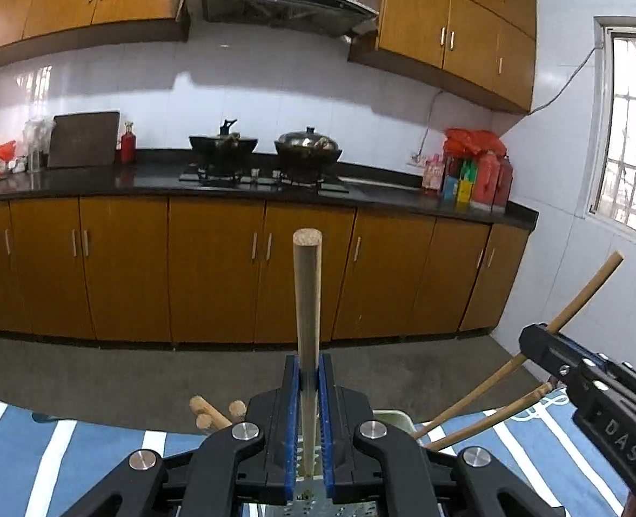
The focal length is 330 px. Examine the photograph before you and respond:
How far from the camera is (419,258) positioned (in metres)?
1.56

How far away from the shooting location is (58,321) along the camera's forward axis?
1172 millimetres

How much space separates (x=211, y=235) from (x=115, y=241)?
39.8 centimetres

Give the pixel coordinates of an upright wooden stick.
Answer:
(307, 303)

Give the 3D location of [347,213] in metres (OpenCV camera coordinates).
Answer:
(0.121, -0.186, 1.381)

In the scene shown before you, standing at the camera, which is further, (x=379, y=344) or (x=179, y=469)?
(x=379, y=344)

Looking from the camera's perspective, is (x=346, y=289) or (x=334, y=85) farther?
(x=334, y=85)

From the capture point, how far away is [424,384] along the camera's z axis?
4.795ft

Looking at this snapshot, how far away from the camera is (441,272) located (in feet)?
5.35

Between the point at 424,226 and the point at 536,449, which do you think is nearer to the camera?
the point at 536,449

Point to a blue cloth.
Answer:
(13, 471)

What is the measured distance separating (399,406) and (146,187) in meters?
1.35

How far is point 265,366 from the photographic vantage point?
1441 millimetres

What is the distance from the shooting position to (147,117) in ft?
4.84

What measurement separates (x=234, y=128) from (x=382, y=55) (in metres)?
0.85

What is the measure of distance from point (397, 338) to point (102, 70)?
7.314 feet

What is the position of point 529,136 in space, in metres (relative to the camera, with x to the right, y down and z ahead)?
(1.335, -0.791, 1.701)

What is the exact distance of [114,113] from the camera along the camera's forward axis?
1.39 m

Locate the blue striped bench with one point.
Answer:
[40,449]

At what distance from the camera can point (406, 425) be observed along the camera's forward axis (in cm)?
26.4
